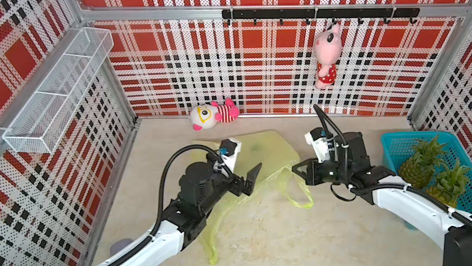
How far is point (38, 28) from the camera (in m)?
0.766
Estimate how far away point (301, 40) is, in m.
1.023
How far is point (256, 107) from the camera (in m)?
1.273
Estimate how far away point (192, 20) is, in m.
0.960
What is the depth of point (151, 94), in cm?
119.2
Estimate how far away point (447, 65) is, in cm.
103.9
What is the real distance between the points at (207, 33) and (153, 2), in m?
0.183
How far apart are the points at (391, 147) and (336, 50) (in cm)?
39.7
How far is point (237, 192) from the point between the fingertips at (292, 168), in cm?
20.0
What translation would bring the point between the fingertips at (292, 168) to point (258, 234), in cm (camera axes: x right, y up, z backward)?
-9.9, -20.6, -5.8
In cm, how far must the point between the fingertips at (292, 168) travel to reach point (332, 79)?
36.6
